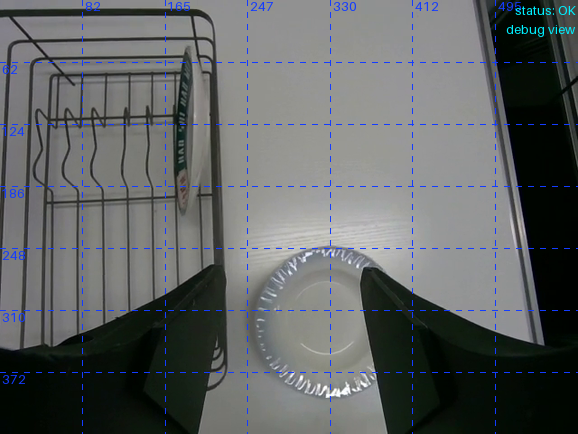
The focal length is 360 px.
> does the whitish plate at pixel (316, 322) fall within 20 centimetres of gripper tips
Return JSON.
{"value": false}
